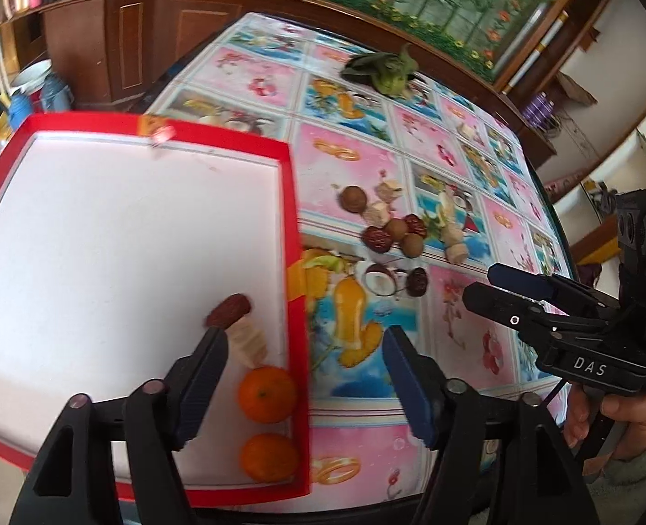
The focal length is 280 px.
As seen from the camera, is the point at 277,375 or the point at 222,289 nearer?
the point at 277,375

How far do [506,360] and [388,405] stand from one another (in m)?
0.172

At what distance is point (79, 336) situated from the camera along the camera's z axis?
0.117 meters

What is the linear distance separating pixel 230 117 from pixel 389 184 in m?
0.179

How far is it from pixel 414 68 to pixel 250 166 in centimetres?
37.2

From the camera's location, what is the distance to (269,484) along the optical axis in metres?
0.130

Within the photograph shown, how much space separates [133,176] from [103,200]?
3.2 cm

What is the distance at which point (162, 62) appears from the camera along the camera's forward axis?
0.975 m

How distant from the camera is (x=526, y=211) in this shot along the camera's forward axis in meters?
0.447

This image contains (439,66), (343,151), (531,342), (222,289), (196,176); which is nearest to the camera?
(531,342)

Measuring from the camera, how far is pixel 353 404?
7.08 inches

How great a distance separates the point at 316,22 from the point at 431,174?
109.1cm

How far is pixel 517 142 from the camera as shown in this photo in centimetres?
59.9

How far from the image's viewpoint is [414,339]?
222 millimetres

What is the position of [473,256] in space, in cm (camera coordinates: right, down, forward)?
(18.1, -0.6, 30.3)

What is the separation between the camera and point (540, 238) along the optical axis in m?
0.426

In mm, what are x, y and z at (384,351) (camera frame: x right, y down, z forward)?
(26, 37, 112)

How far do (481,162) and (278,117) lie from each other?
38.6 centimetres

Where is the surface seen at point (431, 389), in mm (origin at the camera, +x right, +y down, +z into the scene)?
(34, 39, 76)

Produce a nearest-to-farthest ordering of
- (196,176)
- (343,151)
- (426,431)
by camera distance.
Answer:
(426,431)
(196,176)
(343,151)

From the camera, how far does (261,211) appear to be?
215 mm

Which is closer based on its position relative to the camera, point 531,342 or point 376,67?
point 531,342

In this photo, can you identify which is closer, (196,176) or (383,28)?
(196,176)
